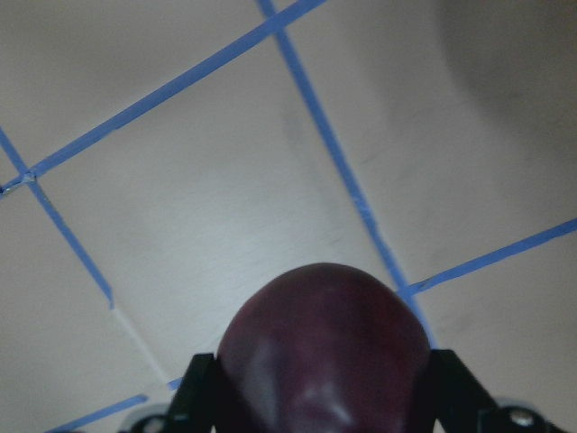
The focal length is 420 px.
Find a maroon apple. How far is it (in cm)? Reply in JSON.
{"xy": [323, 354], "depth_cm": 12.7}
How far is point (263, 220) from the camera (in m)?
0.347
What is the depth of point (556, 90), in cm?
29.3
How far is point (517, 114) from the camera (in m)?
0.300
